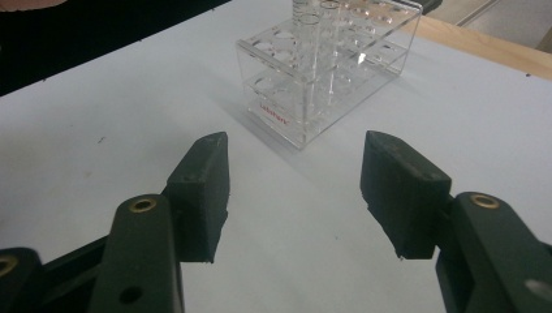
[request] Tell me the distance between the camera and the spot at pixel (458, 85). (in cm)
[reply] 29.5 centimeters
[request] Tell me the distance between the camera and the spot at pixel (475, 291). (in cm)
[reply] 5.6 centimeters
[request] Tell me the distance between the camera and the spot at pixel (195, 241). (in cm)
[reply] 7.7 centimeters
